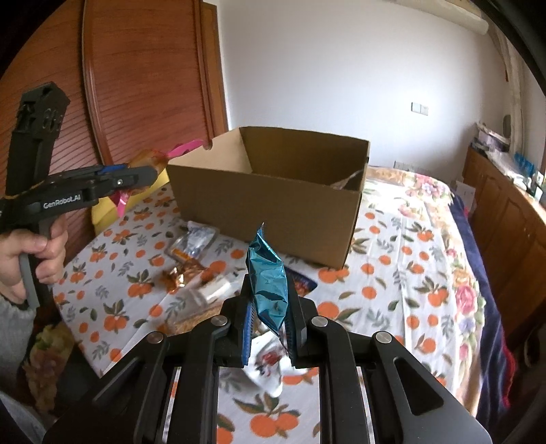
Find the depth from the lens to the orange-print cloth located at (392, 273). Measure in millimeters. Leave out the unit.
260

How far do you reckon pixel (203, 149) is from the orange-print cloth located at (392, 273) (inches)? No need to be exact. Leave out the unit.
16

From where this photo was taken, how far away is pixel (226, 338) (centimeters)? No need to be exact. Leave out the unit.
7

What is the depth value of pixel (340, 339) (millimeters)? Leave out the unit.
64

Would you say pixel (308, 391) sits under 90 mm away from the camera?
no

